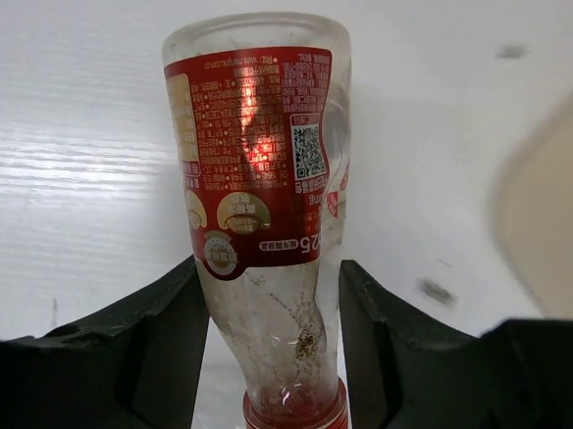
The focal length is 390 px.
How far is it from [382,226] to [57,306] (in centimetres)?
19.4

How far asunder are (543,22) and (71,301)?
33.6cm

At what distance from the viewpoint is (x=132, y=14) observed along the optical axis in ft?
0.644

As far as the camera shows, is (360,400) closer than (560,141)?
Yes

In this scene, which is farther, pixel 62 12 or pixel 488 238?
pixel 488 238

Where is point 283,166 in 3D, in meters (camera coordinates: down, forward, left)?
(-0.014, 0.111, 0.001)

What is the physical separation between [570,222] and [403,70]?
0.167 m

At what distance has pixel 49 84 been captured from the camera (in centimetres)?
19.3

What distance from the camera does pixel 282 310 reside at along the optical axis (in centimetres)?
11.7

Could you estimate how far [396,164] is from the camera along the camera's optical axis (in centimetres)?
24.1

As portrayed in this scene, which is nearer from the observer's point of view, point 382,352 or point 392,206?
point 382,352

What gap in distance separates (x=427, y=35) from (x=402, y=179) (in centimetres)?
8.8

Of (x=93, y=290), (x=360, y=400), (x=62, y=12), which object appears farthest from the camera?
(x=93, y=290)

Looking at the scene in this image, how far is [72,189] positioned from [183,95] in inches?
4.91

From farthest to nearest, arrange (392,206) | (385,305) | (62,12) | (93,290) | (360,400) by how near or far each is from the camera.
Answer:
(392,206), (93,290), (62,12), (385,305), (360,400)

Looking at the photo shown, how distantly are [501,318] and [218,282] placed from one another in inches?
9.63

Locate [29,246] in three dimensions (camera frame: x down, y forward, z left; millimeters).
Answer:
(17, 202, 135)

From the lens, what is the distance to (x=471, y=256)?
0.862ft

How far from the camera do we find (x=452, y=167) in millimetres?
250

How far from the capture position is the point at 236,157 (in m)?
0.110

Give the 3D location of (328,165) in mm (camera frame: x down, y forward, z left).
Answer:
(-15, 120, -13)

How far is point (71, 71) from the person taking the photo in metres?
0.194

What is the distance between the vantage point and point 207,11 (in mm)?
204
